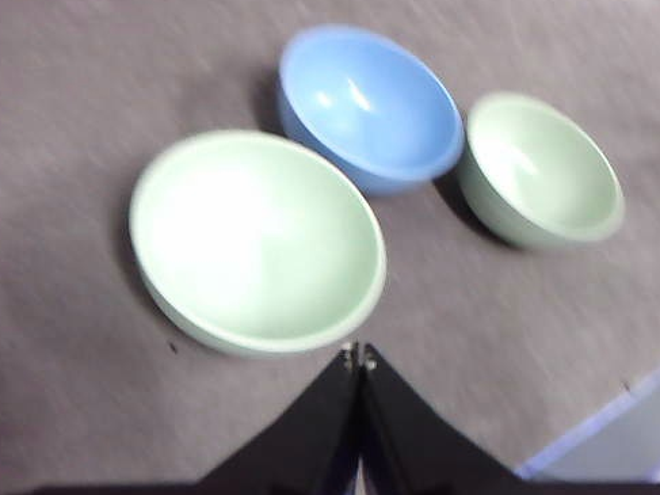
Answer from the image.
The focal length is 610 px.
How far from the spot at pixel (594, 53) is the spot at pixel (84, 214)? Give it in cm.
Answer: 61.8
Let me know the depth of the spot at pixel (594, 53). Give it in cm.
Answer: 72.3
Find the distance between the spot at pixel (84, 214) and the camera. Give it in cm.
Answer: 36.9
Let me know the depth of the spot at pixel (317, 364). Give it in cm.
Answer: 37.3
Which lies at a shorter distance from the camera: the spot at pixel (519, 229) or the spot at pixel (363, 369)?
Answer: spot at pixel (363, 369)
